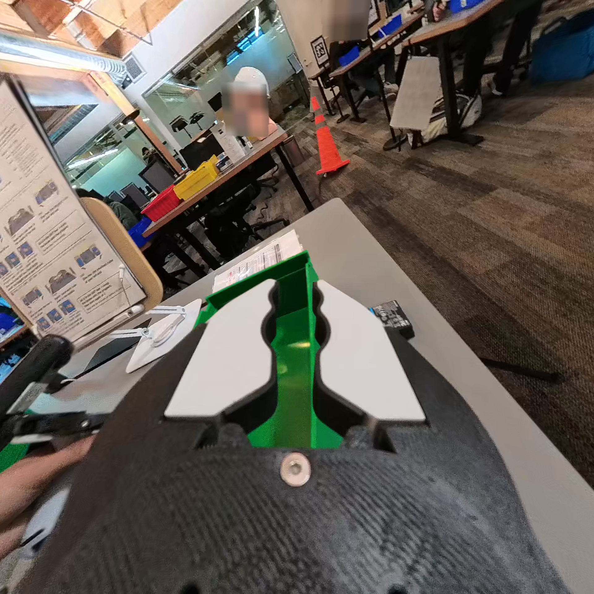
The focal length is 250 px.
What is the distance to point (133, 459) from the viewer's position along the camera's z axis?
0.180ft

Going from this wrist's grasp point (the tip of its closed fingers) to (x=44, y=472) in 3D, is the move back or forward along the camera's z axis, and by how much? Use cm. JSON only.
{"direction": "forward", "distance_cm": 8.4}

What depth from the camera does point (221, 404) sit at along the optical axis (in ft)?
0.218

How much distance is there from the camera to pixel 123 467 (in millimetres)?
54

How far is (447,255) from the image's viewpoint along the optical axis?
126.6 centimetres

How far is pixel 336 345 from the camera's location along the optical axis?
8.7 centimetres

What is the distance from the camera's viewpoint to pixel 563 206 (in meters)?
1.126

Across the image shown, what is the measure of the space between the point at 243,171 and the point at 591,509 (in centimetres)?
195.4

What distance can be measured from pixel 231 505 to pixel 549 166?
1.989 m

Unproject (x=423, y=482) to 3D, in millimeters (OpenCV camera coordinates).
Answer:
(25, 36, 49)

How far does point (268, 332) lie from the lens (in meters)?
0.098

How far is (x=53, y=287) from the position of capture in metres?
0.507

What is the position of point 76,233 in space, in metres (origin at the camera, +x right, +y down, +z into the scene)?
(-0.414, -0.119, 0.469)

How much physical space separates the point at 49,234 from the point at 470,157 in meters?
2.260

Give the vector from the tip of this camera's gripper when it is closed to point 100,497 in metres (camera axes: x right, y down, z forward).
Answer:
(-0.038, 0.047, -0.097)

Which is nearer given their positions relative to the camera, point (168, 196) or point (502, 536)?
point (502, 536)

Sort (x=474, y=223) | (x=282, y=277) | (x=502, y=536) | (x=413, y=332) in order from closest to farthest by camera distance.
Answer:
(x=502, y=536) < (x=413, y=332) < (x=282, y=277) < (x=474, y=223)

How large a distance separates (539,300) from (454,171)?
47.21 inches

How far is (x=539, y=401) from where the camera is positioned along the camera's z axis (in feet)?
2.440

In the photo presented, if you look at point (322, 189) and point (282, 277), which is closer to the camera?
point (282, 277)

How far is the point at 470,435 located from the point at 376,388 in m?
0.024

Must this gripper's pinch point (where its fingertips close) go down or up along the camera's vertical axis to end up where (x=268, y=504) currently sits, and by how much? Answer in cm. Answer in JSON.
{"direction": "down", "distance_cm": 4.5}

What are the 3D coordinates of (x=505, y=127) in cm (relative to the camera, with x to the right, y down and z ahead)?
(146.4, -119.4, 175.3)

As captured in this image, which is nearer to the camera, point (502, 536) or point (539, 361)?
point (502, 536)

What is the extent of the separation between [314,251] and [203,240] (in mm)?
3627

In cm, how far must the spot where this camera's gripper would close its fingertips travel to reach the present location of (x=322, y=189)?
284.5

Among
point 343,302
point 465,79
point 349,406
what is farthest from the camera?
point 465,79
